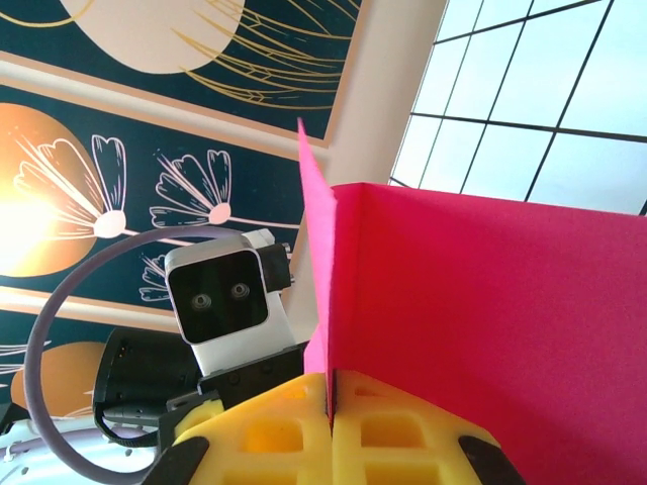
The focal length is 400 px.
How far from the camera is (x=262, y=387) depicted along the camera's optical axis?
0.640 ft

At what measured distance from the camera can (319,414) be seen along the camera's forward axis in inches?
2.76

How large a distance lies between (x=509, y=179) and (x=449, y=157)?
119 millimetres

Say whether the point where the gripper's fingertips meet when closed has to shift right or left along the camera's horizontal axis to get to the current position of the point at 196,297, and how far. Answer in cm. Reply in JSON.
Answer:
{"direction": "left", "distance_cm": 6.1}

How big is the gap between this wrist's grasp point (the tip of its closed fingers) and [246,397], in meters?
0.114

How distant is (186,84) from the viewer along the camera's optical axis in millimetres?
583

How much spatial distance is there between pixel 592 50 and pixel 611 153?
0.092 meters

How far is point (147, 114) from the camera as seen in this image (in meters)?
0.588

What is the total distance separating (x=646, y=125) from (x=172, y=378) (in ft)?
1.113

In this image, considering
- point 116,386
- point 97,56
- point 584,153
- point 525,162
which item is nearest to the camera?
point 116,386

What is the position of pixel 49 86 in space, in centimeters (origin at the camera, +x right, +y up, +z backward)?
(-38.5, 22.5, -55.5)

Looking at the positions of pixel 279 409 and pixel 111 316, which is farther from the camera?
pixel 111 316

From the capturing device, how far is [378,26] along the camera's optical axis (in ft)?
1.945

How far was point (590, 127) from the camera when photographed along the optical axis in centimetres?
29.0

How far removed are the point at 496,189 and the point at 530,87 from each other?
0.312 ft

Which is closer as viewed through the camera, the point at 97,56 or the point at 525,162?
the point at 525,162

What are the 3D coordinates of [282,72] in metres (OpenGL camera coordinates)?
(-0.061, 0.263, -0.598)

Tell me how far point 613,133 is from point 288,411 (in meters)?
0.306

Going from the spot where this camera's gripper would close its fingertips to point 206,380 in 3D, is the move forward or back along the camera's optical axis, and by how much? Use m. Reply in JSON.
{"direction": "forward", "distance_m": 0.094}

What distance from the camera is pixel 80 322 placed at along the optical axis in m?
0.673

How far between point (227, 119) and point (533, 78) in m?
0.420

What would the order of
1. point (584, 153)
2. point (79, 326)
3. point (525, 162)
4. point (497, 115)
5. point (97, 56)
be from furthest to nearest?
point (79, 326) > point (97, 56) > point (497, 115) > point (525, 162) > point (584, 153)

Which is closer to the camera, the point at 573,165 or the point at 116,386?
the point at 116,386

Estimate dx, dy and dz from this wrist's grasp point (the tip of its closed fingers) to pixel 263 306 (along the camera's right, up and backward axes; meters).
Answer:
(-0.032, 0.005, -0.104)

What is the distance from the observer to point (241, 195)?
0.649m

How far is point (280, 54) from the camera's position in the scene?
1.934 ft

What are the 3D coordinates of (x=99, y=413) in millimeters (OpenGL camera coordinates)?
(-135, -101, -239)
